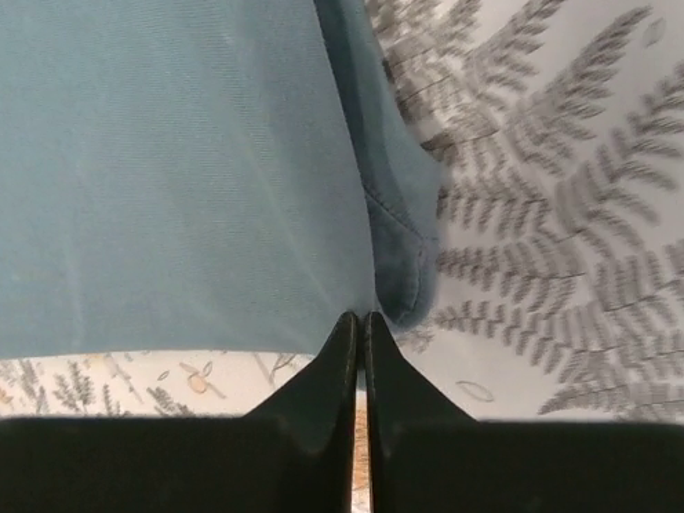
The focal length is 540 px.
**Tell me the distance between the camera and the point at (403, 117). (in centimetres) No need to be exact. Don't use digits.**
fifteen centimetres

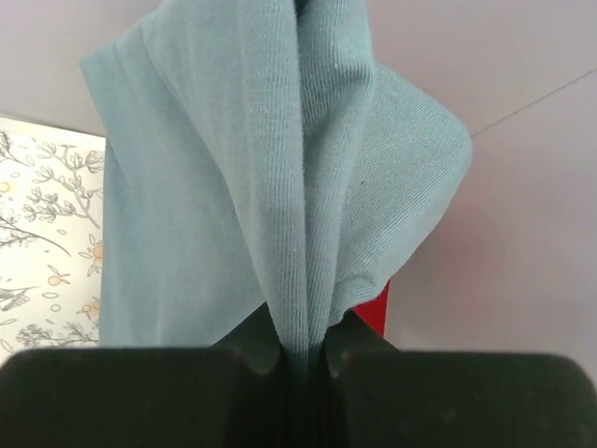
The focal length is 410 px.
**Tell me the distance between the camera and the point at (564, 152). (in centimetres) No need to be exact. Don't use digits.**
twenty-nine centimetres

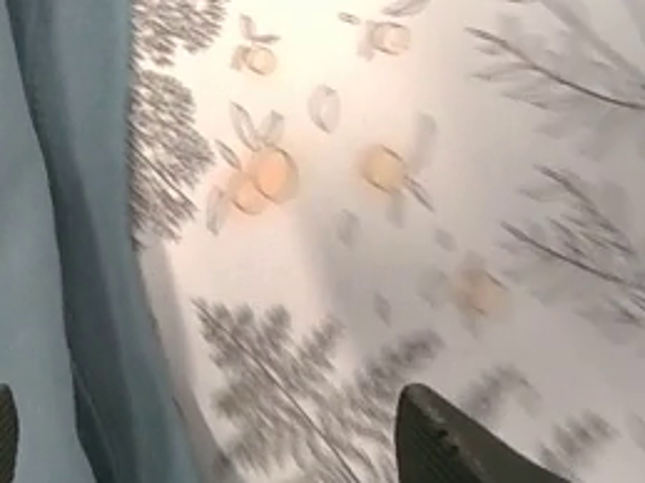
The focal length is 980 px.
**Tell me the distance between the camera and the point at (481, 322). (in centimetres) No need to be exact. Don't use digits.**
twenty centimetres

